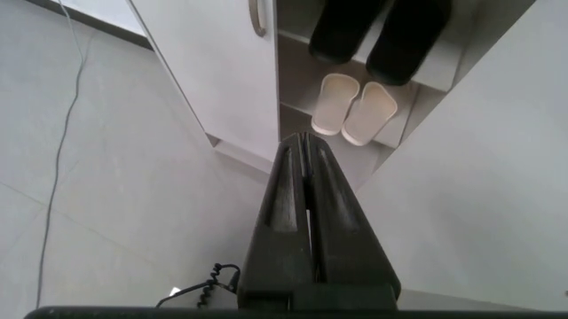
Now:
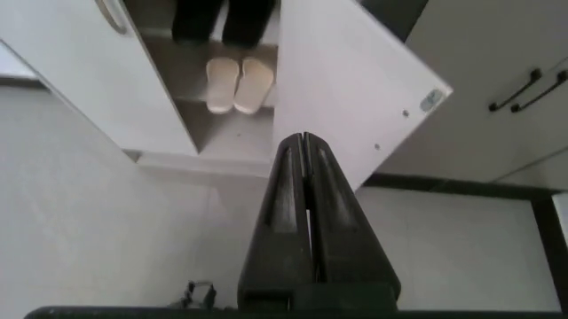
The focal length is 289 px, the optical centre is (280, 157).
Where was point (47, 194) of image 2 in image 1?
[128, 152]
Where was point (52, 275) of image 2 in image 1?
[112, 229]
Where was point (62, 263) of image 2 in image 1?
[123, 222]
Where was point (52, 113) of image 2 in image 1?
[153, 76]
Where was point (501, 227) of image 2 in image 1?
out of view
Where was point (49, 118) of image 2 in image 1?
[149, 79]
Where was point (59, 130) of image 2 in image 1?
[155, 94]
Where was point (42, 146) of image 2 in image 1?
[136, 105]
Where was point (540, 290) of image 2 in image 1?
out of view
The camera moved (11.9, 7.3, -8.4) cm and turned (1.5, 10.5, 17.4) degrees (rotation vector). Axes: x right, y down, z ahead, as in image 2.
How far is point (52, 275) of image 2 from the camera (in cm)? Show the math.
Same point in image 1: (112, 229)
Lens distortion: small
With the camera's turn undone = (112, 229) rotated by (-1.5, -10.5, -17.4) degrees = (67, 309)
Parallax in y = 309 - 275 = 34 px
Pixels from centre = 309 - 157 = 152 px
Depth = (focal length * move down - pixels from centre * move ahead) / parallax = (289 * 7.3 - 152 * (-8.4)) / 34 = (2109.7 - (-1276.8)) / 34 = 3386.5 / 34 = 99.6 cm
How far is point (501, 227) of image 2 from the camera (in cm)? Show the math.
Same point in image 1: out of view, so can't triangulate
Estimated depth ≈ 112.3 cm
